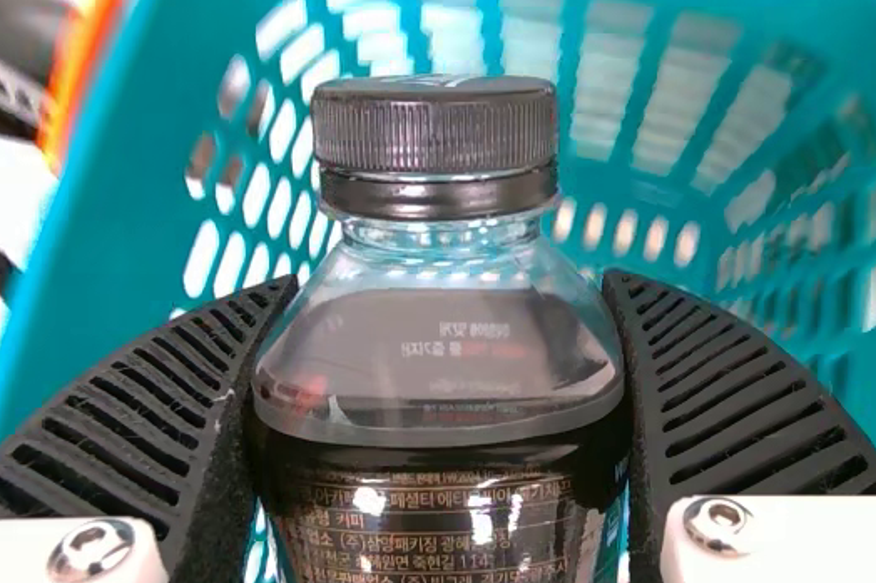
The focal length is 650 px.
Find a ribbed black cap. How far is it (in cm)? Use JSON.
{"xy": [387, 132], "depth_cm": 8.9}
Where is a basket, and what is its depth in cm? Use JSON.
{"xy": [873, 99], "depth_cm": 20.0}
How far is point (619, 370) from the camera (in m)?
0.100
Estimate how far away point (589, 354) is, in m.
0.097
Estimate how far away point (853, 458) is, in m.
0.081
